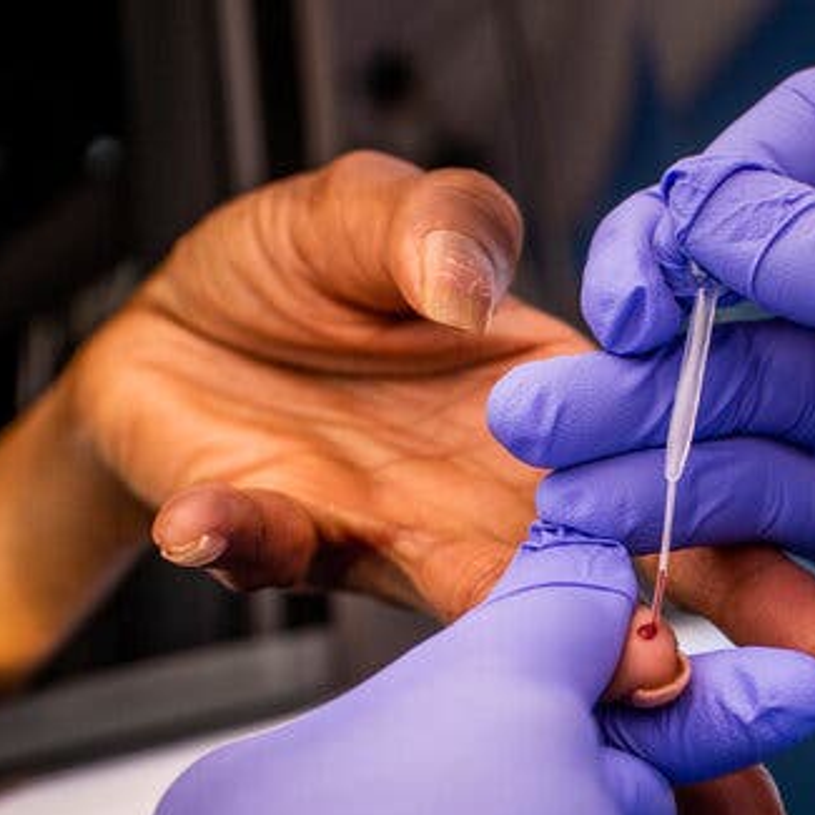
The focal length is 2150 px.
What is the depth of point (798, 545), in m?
0.383
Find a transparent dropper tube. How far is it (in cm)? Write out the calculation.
Pixel: (685, 417)
Opposite edges: (653, 620), (705, 274)
Size in pixels = sqrt((705 - 653)^2 + (620 - 274)^2) = 350 px
Physical size: about 5.8 cm
Depth = focal length * physical size / size in pixels = 2150 * 5.8 / 350 = 35.6 cm
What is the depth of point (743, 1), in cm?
53.2
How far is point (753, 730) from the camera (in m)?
0.336
